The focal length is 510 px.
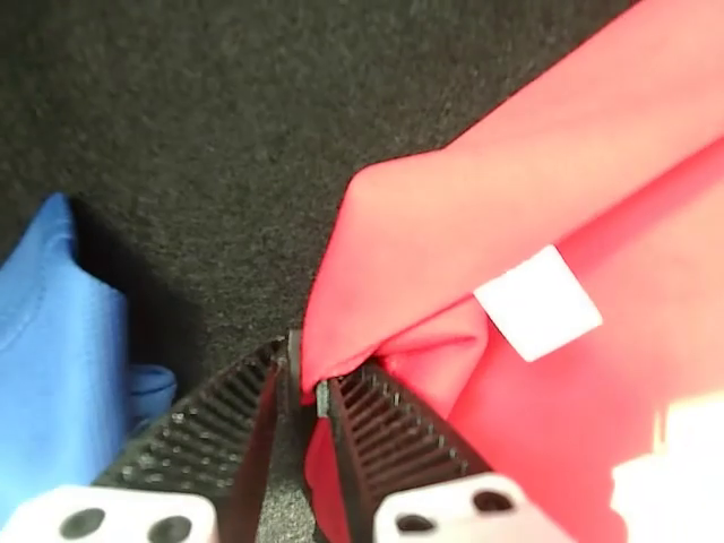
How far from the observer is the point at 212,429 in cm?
9.3

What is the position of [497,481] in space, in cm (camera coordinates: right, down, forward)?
(2.3, 3.3, 7.9)

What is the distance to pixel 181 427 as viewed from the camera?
9.3 cm

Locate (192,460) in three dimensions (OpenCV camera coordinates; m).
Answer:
(-0.026, 0.033, 0.086)

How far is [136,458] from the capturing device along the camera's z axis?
0.278 ft

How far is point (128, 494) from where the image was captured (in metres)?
0.074

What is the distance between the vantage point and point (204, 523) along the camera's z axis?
7.0 centimetres

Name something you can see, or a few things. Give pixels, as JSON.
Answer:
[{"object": "white label", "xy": [539, 303]}]

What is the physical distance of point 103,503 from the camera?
7.2 centimetres

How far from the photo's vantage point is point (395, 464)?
3.42 inches

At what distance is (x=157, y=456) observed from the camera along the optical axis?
8.6 centimetres
